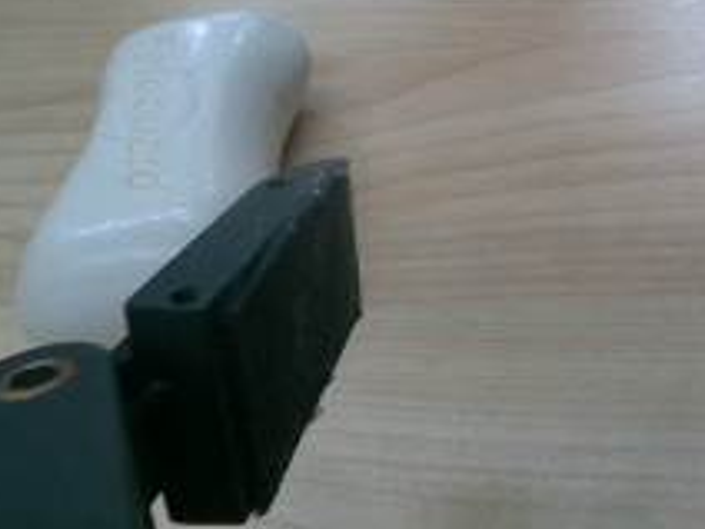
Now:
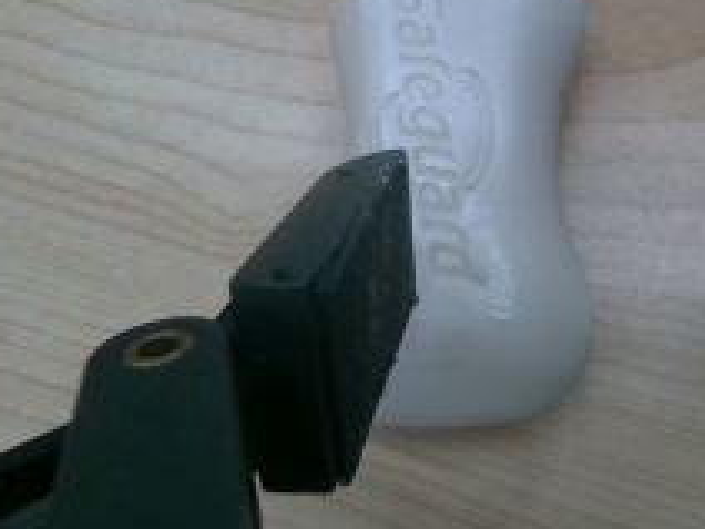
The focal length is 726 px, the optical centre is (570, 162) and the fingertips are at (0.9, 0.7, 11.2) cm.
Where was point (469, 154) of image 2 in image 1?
[175, 116]
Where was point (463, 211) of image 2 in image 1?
[162, 148]
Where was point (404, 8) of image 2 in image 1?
[145, 48]
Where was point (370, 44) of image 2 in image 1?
[115, 74]
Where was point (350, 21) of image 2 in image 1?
[104, 68]
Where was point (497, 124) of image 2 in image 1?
[204, 96]
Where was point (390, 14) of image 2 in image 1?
[133, 53]
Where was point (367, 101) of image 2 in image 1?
[104, 106]
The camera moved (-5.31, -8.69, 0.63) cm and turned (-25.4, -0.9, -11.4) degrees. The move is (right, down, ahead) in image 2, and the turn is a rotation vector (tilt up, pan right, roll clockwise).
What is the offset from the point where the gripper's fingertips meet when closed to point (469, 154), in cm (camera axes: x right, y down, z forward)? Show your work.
In image 1: (175, 116)
Lens distortion: small
Without the rotation = (175, 116) rotated by (25.4, 0.9, 11.4) degrees = (179, -332)
Parallax in y = -332 - 154 = -486 px
Pixels from centre = -332 - 162 = -494 px
Depth = (focal length · move down - pixels from centre · move ahead) / parallax = (726 · (-8.69) - (-494) · 0.63) / (-486) = (-6308.94 - (-311.22)) / (-486) = -5997.72 / (-486) = 12.3 cm
Right of the camera = (x - centre x) · depth / focal length = (469 - 570) · 12.3 / 726 = -1.7 cm
Down from the camera = (y - centre y) · depth / focal length = (154 - 162) · 12.3 / 726 = -0.1 cm
Offset = (right, down, depth) - fingertips = (-1.7, -0.1, 12.3) - (0.9, 0.7, 11.2) = (-2.6, -0.8, 1.1) cm
Between the fingers? maybe
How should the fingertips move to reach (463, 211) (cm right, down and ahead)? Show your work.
In image 1: (162, 148)
Lens distortion: small
Without the rotation = (162, 148) rotated by (25.4, 0.9, 11.4) degrees = (166, -293)
Parallax in y = -293 - 211 = -504 px
Pixels from centre = -293 - 162 = -455 px
Depth = (focal length · move down - pixels from centre · move ahead) / parallax = (726 · (-8.69) - (-455) · 0.63) / (-504) = (-6308.94 - (-286.65)) / (-504) = -6022.29 / (-504) = 11.9 cm
Right of the camera = (x - centre x) · depth / focal length = (463 - 570) · 11.9 / 726 = -1.8 cm
Down from the camera = (y - centre y) · depth / focal length = (211 - 162) · 11.9 / 726 = 0.8 cm
Offset = (right, down, depth) - fingertips = (-1.8, 0.8, 11.9) - (0.9, 0.7, 11.2) = (-2.7, 0.1, 0.7) cm
Between the fingers? maybe
